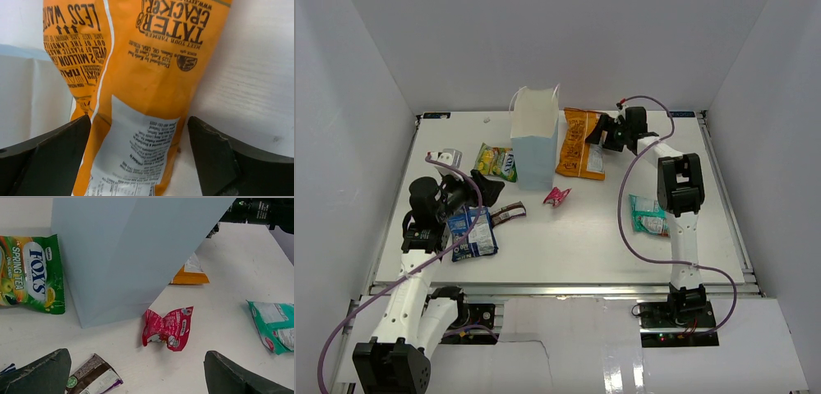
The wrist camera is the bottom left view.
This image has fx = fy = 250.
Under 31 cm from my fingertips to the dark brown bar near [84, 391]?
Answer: Yes.
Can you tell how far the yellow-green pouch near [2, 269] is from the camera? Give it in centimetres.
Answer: About 34.1 cm from the camera.
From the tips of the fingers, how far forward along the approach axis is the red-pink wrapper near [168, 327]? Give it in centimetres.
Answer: Around 18.3 cm to go.
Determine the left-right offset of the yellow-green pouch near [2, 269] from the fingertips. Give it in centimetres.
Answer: My estimate is 19.4 cm to the left.
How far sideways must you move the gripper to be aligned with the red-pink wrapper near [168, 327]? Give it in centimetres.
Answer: 4.4 cm to the right or so.
